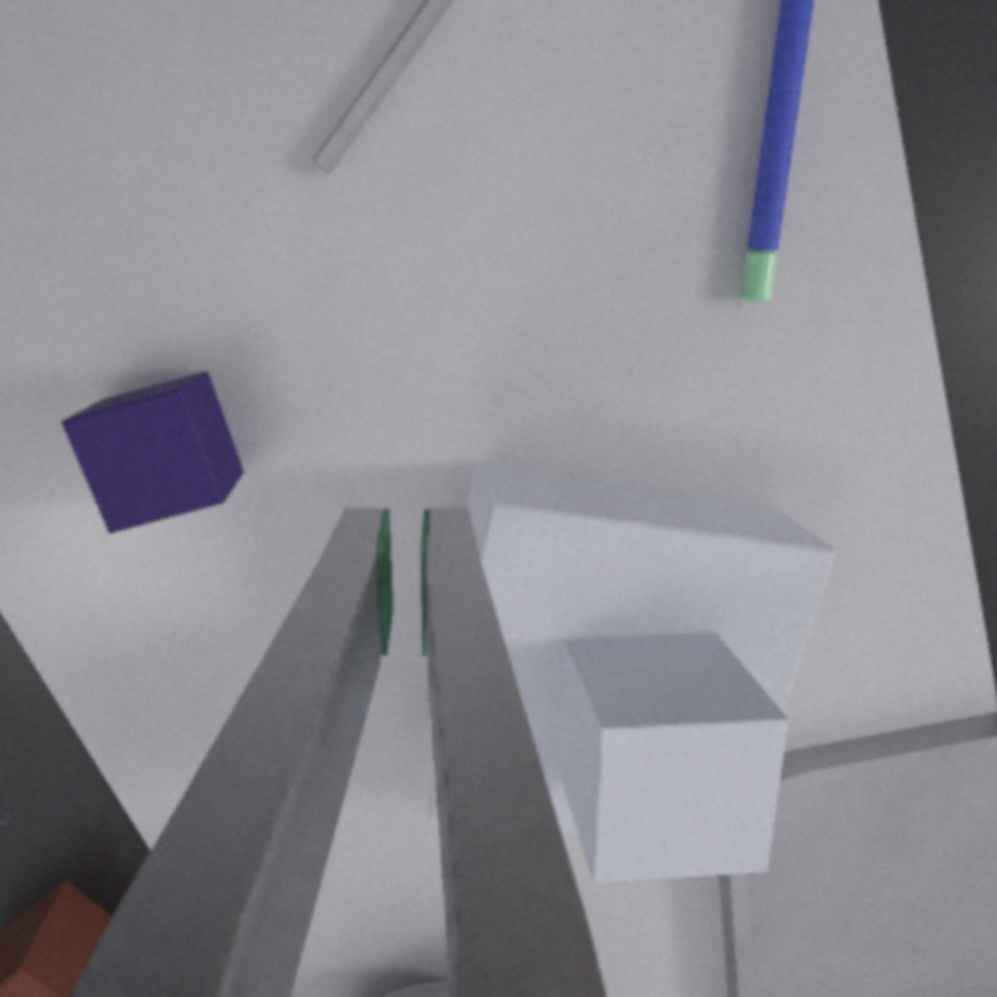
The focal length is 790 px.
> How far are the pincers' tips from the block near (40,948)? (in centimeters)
17.8
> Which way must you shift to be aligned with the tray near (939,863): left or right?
right
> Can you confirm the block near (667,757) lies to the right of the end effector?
yep
